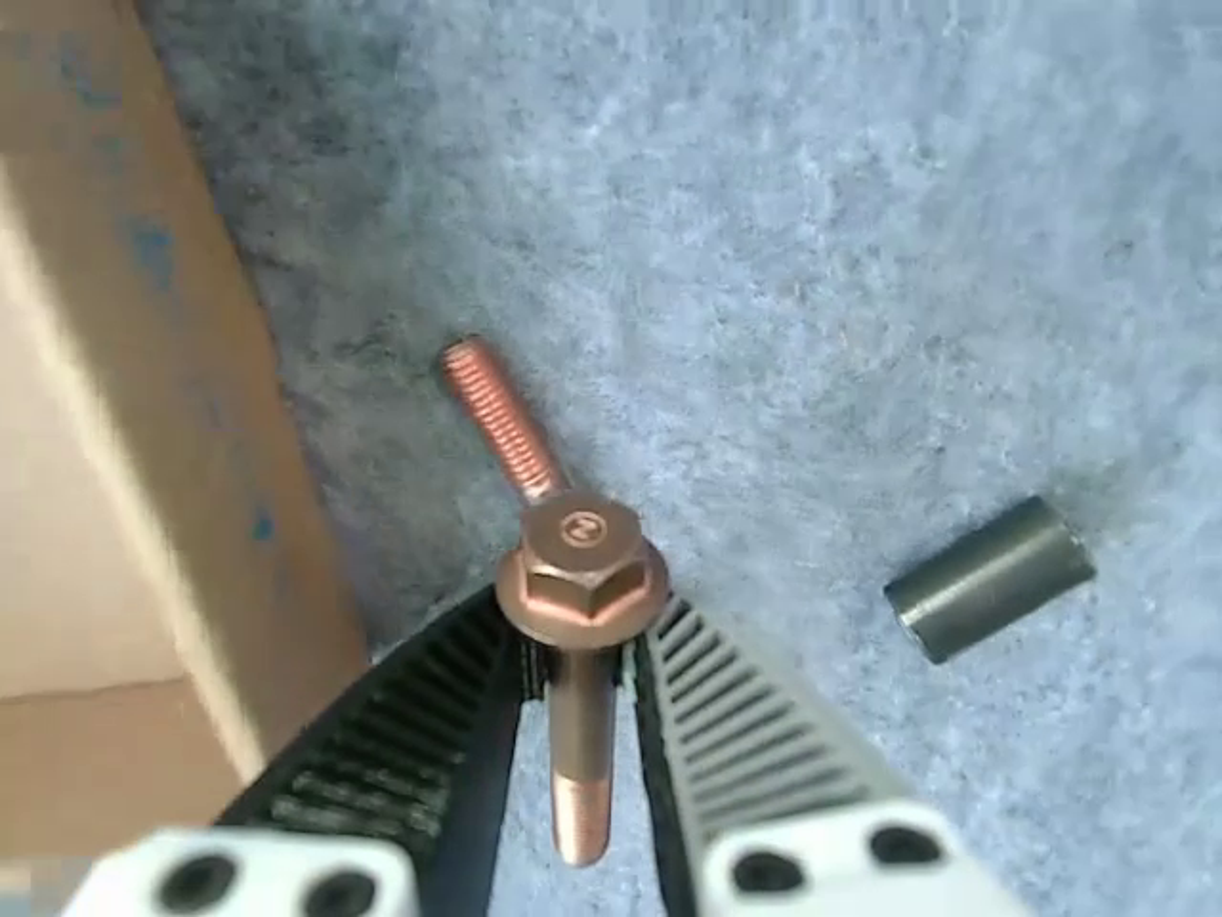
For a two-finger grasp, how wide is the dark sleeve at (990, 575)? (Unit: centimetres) Approx. 1.7 centimetres.
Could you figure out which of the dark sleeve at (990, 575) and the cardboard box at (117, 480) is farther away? The dark sleeve.
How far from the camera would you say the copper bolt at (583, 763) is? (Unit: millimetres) Approx. 130 millimetres.
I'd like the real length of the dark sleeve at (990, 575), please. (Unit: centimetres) Approx. 3.4 centimetres.
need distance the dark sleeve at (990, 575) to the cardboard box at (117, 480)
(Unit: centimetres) Approx. 14.3 centimetres.
